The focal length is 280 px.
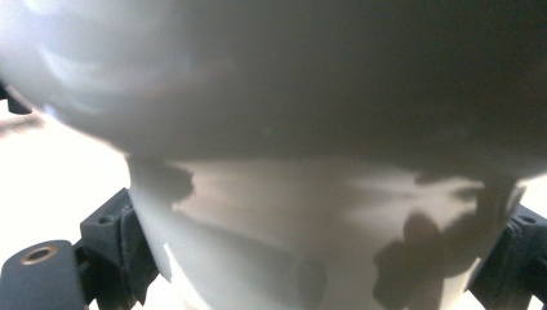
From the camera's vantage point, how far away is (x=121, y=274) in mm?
67

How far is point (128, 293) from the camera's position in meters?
0.069

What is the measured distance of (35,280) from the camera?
5.7 cm

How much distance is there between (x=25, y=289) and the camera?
0.055m

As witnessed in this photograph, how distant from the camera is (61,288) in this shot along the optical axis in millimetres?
55

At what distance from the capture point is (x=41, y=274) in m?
0.058

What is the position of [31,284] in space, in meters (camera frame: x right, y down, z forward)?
(-0.048, 0.026, 0.056)

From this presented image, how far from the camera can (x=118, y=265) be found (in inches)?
2.63

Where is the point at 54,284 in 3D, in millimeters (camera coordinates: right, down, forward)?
(-44, 26, 56)

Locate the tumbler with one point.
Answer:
(310, 226)

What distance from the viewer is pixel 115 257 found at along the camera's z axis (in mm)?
66
